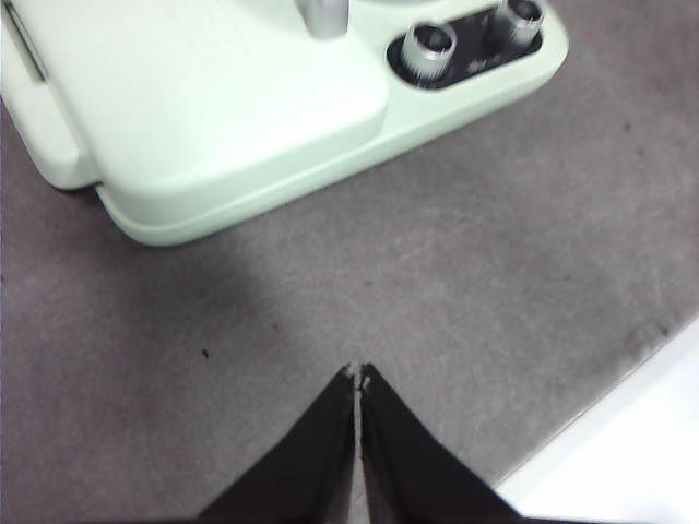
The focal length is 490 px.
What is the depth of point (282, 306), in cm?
31.3
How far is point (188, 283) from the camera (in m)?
0.307
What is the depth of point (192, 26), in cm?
27.0
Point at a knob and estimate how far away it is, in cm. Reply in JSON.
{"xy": [430, 43], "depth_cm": 32.1}
